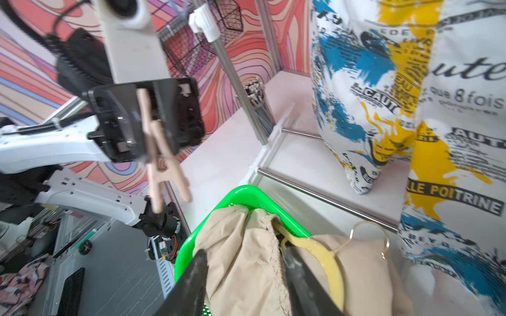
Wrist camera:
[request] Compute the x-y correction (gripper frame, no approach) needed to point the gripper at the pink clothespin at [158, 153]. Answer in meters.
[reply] Go 0.061 m to the left and 0.035 m up.
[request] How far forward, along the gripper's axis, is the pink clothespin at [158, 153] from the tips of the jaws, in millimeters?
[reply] Around 48 mm forward.
